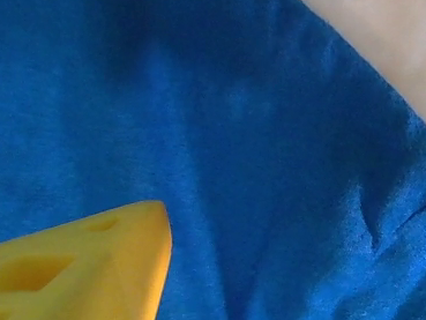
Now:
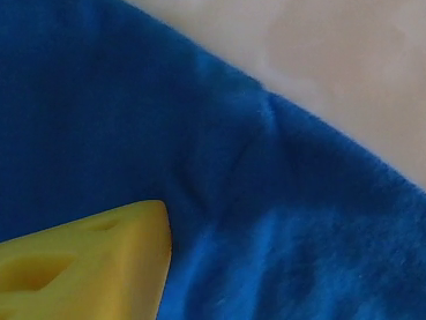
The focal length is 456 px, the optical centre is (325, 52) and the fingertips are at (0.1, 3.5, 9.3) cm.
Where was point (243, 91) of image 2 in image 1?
out of view
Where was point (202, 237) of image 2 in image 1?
[363, 264]
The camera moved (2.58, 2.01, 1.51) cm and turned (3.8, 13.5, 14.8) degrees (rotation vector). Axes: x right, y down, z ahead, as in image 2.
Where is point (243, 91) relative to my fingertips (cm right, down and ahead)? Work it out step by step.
Same point in image 1: out of view, so can't triangulate
Estimated depth ≈ 9.7 cm
Right of the camera = (x - centre x) * depth / focal length = (243 - 325) * 9.7 / 456 = -1.7 cm
Down from the camera = (y - centre y) * depth / focal length = (91 - 52) * 9.7 / 456 = 0.8 cm
From the fingertips = (right, down, depth) - fingertips = (-1.7, 0.8, 9.7) - (0.1, 3.5, 9.3) = (-1.8, -2.7, 0.4) cm
Between the fingers? no
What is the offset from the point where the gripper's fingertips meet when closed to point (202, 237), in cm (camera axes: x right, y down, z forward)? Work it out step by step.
Same point in image 1: (363, 264)
Lens distortion: small
With the camera's turn undone = (363, 264) rotated by (-3.8, -13.5, -14.8) degrees = (314, 297)
Shift in x = 314 - 202 = 112 px
Pixels from centre = 314 - 325 = -11 px
Depth = (focal length * move right - pixels from centre * move ahead) / shift = (456 * 2.58 - (-11) * 1.51) / 112 = (1176.48 - (-16.61)) / 112 = 1193.09 / 112 = 10.7 cm
Right of the camera = (x - centre x) * depth / focal length = (202 - 325) * 10.7 / 456 = -2.9 cm
Down from the camera = (y - centre y) * depth / focal length = (237 - 52) * 10.7 / 456 = 4.3 cm
From the fingertips = (right, down, depth) - fingertips = (-2.9, 4.3, 10.7) - (0.1, 3.5, 9.3) = (-3.0, 0.8, 1.4) cm
Between the fingers? maybe
